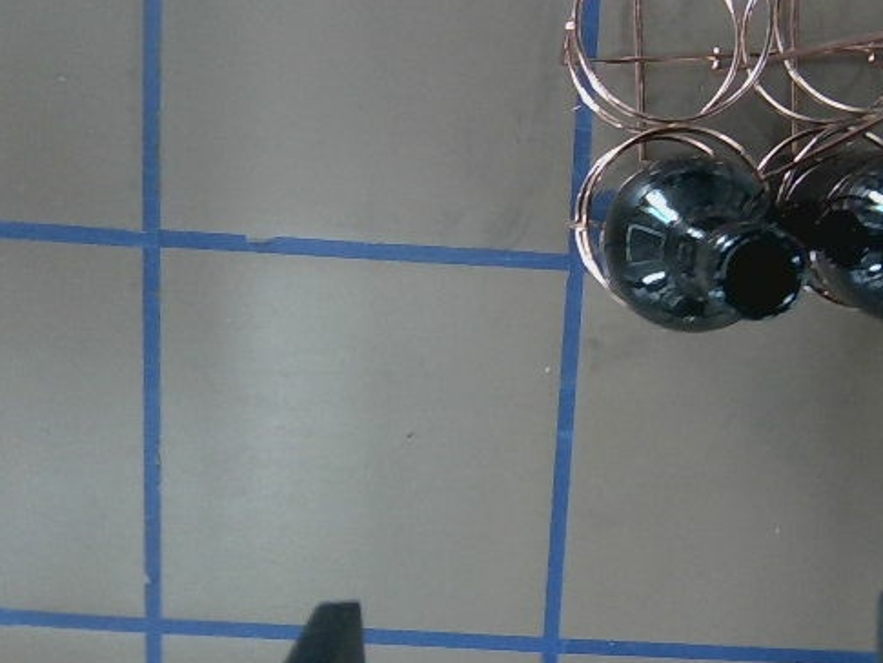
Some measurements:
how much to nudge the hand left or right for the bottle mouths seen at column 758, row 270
4.7 centimeters right
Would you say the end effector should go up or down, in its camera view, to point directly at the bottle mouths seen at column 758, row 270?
up
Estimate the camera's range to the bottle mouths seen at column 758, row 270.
about 24.3 centimeters
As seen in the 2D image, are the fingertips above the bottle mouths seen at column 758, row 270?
no
